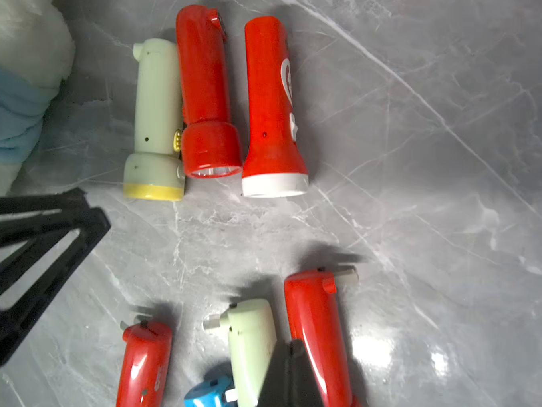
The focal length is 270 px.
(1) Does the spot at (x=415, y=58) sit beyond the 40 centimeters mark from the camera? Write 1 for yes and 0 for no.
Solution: 0
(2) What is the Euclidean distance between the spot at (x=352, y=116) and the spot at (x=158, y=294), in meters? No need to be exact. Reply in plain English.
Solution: Straight-line distance, the spot at (x=352, y=116) to the spot at (x=158, y=294): 0.23 meters.
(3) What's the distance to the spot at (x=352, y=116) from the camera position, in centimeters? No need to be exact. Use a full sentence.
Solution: Along the camera's viewing axis, the spot at (x=352, y=116) is 20 centimeters out.
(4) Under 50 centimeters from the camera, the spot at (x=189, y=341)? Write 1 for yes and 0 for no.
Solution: 1
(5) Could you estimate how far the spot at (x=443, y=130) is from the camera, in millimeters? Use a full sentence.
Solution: The spot at (x=443, y=130) is at a depth of 180 millimeters.
